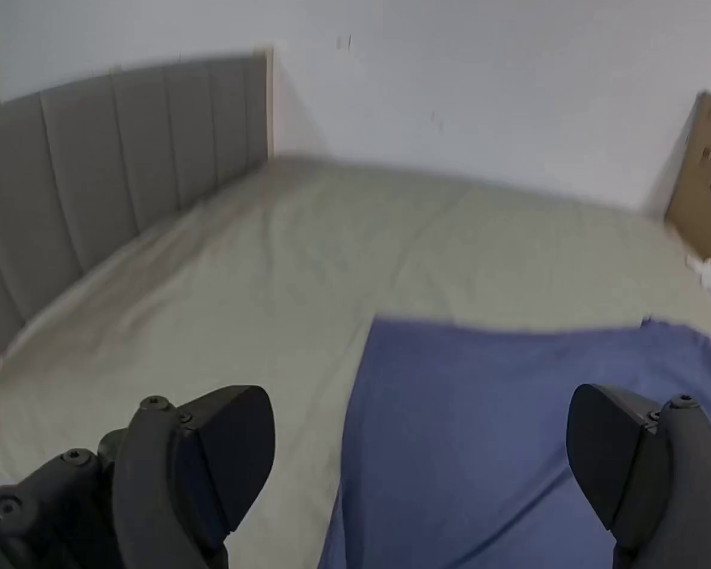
depth of pixel column 527, row 180: 0.988 meters
pixel column 366, row 273 depth from viewpoint: 0.588 meters
pixel column 457, row 515 depth: 0.275 meters
range to pixel column 269, row 125: 1.092 meters
pixel column 457, row 19 camera distance: 0.761 meters
